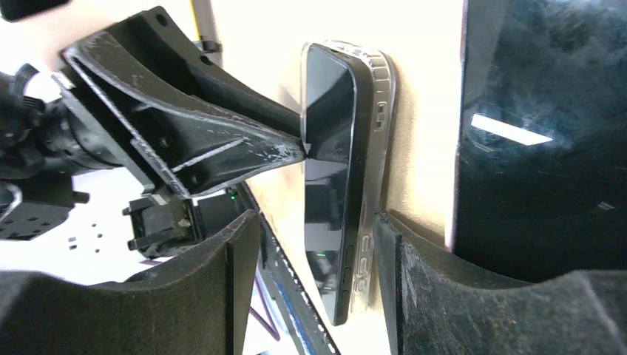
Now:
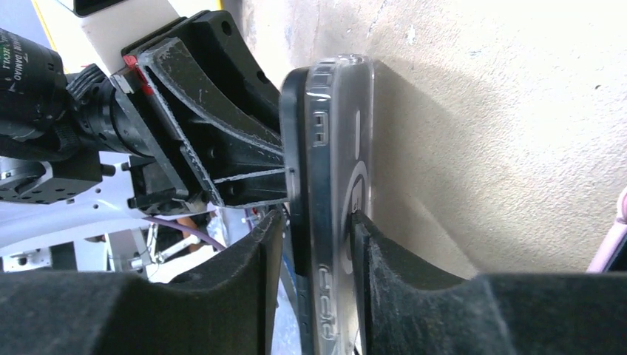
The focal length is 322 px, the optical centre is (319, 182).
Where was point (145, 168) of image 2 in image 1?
[144, 212]
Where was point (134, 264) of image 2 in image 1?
hidden
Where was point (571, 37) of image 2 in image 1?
[411, 20]
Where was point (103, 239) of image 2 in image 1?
hidden
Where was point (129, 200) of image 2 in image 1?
[129, 242]
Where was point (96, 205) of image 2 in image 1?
[97, 250]
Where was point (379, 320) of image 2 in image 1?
on the gripper
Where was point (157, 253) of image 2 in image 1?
hidden
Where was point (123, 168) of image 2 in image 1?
[124, 213]
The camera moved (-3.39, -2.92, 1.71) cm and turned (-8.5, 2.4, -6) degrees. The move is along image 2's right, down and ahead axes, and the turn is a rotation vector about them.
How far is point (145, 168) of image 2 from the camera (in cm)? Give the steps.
In image 1: (144, 212)
Lens distortion: small
Corrected for the turn = (144, 212) rotated by (8.5, -2.4, 6) degrees = (126, 145)
Disparity in y = 145 − 168 = -23 px
Pixels from centre = 145 − 182 = -37 px
Depth = (focal length × move down − pixels from centre × move ahead) ÷ disparity = (322 × (-2.92) − (-37) × 1.71) ÷ (-23) = (-940.24 − (-63.27)) ÷ (-23) = -876.97 ÷ (-23) = 38.1 cm
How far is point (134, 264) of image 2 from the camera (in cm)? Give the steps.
In image 1: hidden, so can't triangulate
Depth by eye ≈ 119.8 cm
